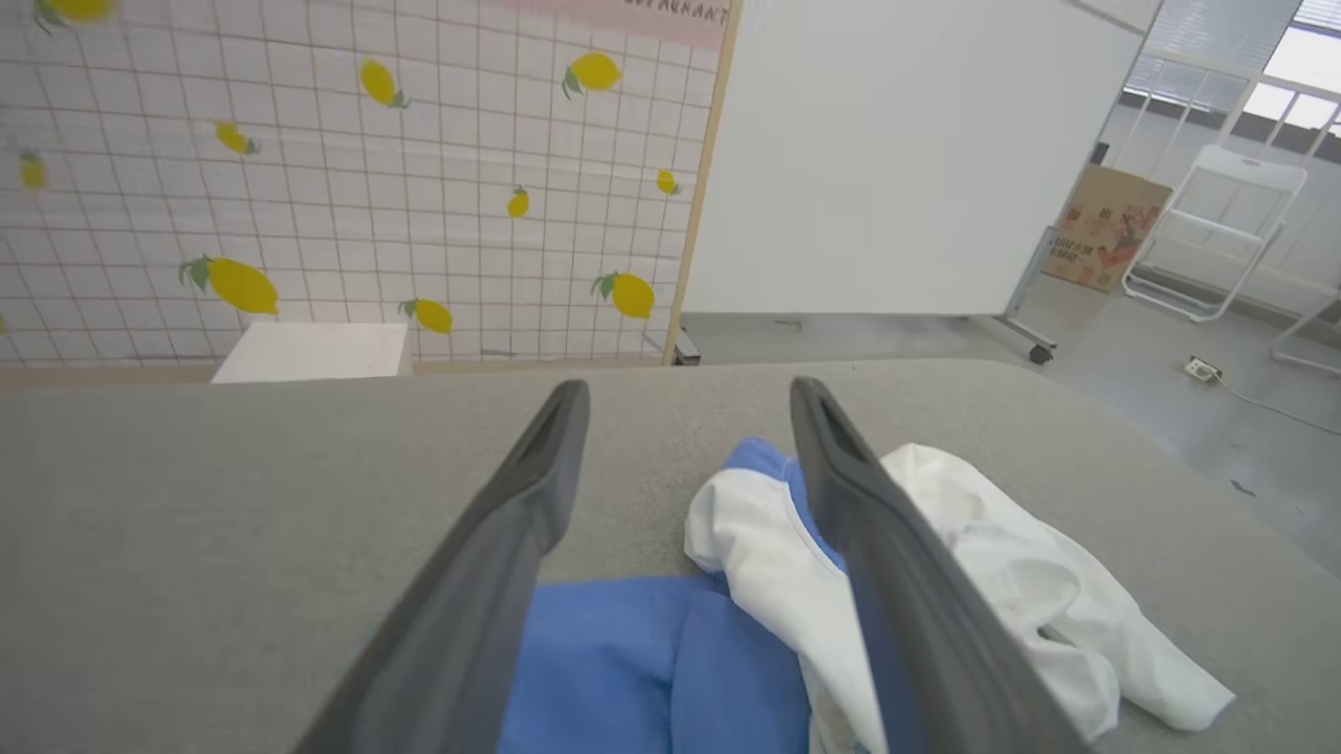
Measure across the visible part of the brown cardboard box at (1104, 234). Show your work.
Actual span ~ 47.4 cm
Edges: (1083, 284), (1131, 174)
Apparent span = sqrt((1131 - 1083)**2 + (284 - 174)**2) = 120 px
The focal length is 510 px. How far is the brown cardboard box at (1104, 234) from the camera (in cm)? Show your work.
Distance from the camera = focal length * actual span / apparent span = 510 * 47.4 / 120 = 201.4 cm
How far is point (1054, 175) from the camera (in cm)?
133.2
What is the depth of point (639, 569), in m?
0.26
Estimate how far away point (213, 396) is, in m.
0.31
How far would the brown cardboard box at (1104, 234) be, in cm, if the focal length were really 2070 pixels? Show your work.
Distance from the camera = focal length * actual span / apparent span = 2070 * 47.4 / 120 = 817.6 cm
